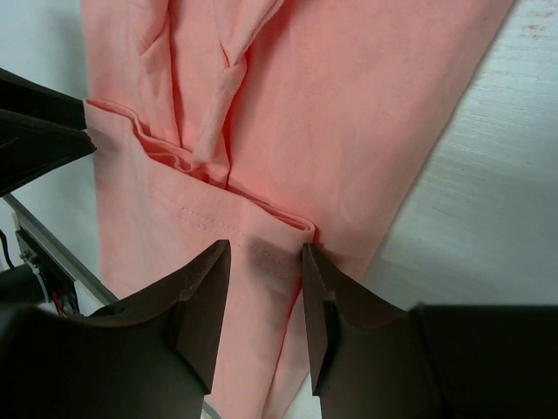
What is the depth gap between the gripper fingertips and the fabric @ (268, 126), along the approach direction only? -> 1.8in
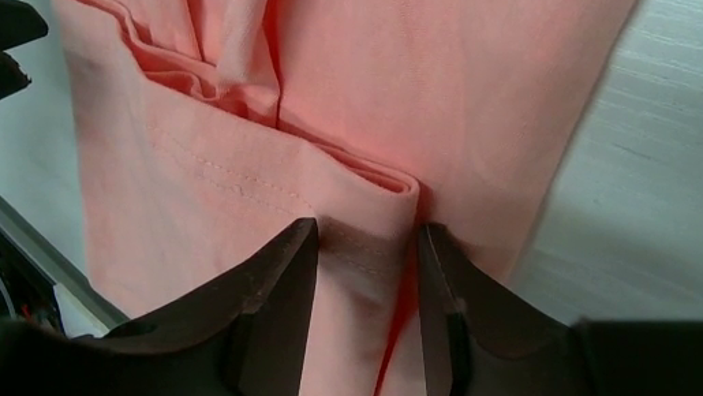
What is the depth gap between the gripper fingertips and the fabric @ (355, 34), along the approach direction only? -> 1.5in
